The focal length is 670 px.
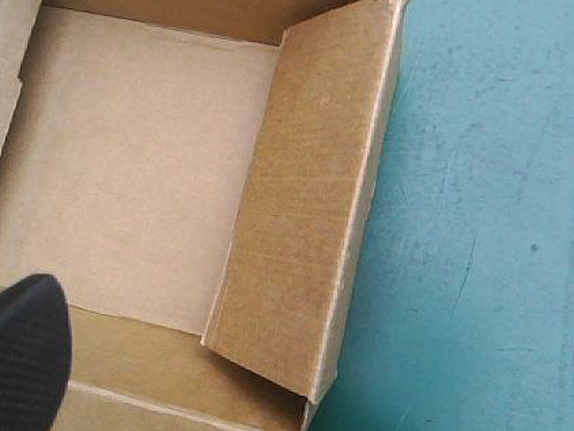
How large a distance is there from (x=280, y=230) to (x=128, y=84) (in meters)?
0.162

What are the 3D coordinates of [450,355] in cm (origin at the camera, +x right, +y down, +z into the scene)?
(8.8, 7.5, 36.9)

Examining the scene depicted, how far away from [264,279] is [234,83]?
14.1cm

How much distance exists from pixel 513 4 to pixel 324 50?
137 mm

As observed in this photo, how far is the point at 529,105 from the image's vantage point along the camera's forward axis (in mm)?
379

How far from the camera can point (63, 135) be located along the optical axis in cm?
42.2

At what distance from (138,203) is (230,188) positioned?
5.7 centimetres

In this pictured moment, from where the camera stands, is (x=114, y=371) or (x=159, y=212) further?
(x=159, y=212)

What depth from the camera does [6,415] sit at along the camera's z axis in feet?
0.348

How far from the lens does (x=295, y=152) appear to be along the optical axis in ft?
1.084

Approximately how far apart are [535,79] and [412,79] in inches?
2.76

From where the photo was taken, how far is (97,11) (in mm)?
423

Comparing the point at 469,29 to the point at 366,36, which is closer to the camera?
the point at 366,36

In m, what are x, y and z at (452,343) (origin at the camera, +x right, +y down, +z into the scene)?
(0.089, 0.068, 0.369)

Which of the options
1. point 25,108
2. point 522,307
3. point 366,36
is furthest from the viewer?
point 25,108

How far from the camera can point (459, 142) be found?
382mm

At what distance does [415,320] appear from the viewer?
374 mm

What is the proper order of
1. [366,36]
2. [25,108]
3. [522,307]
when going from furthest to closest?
1. [25,108]
2. [522,307]
3. [366,36]

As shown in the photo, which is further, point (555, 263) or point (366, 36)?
point (555, 263)

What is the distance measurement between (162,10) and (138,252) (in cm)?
14.5

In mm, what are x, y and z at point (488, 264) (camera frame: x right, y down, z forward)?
(111, 27, 371)

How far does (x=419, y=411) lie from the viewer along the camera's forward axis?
36.8cm

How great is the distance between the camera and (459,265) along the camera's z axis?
14.71 inches
